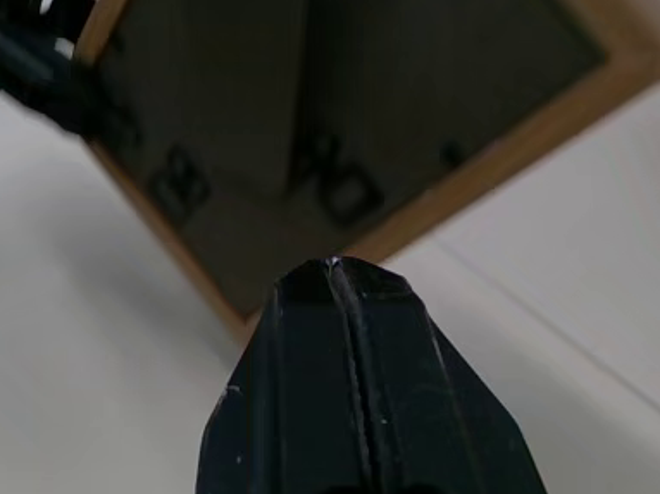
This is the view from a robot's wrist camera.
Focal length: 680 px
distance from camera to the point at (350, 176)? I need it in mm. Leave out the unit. 183
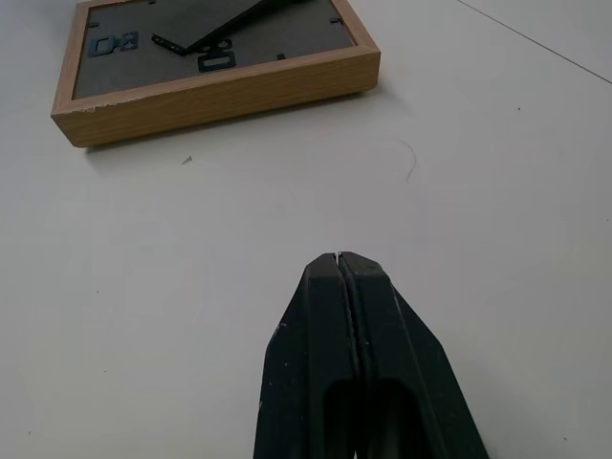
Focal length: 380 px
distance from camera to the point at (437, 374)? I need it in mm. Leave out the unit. 61
